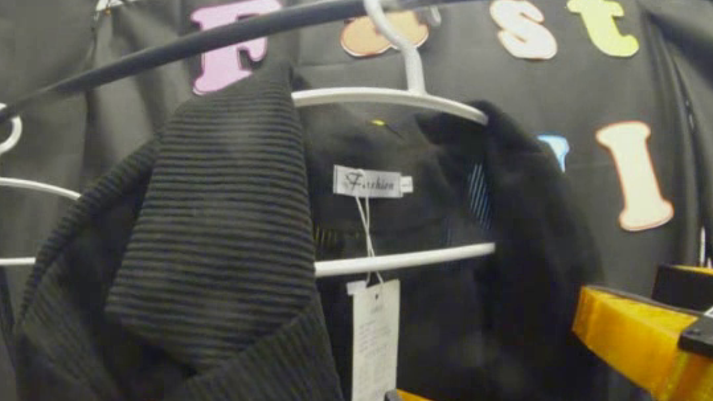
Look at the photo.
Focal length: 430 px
I need to know: is pixel (622, 135) nearer the camera than the point at pixel (373, 354) is?
no

Which object, pixel (396, 93) or pixel (4, 193), has more distance to the camera? Reply in plain English.
Checking pixel (396, 93) against pixel (4, 193), the farther from the camera turns out to be pixel (4, 193).

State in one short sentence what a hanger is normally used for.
It is used to hang up clothes so they keep their shape.

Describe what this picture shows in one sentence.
A dark ribbed garment with tags hangs on a white hanger in front of a black backdrop decorated with colourful letters, with orange gripper fingers at the lower right.

Is pixel (449, 355) located more distant from the camera compared to the black knitted garment at pixel (216, 240)?
yes

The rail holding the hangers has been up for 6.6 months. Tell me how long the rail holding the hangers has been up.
The rail has been up for 6.6 months.

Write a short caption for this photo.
A black ribbed garment hangs from a rail in front of colourful letters.

